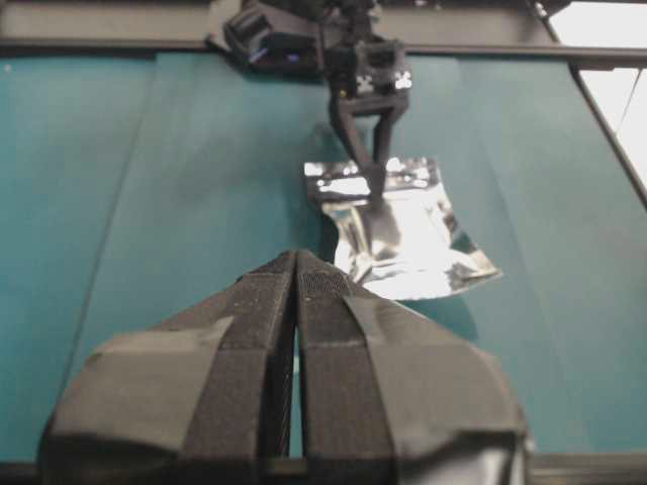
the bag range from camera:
19 in.
